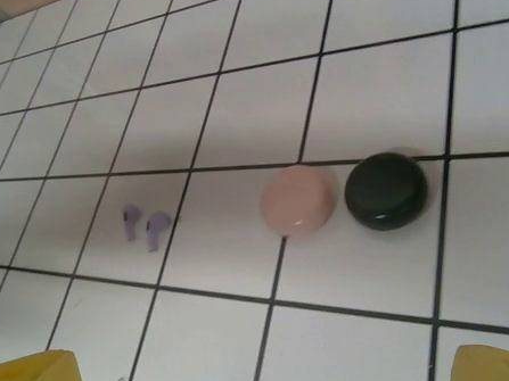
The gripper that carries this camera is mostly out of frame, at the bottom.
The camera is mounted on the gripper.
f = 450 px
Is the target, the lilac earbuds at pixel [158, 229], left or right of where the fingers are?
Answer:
Left.
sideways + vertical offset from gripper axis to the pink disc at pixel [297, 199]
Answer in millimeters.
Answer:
Right 25 millimeters, down 53 millimeters.
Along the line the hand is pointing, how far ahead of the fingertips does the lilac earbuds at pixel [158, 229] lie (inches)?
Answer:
Approximately 10 inches.
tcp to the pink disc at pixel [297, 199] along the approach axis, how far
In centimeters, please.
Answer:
Approximately 19 centimeters.
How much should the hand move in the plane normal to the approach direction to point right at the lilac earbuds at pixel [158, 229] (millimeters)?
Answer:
Left 79 millimeters, down 104 millimeters.
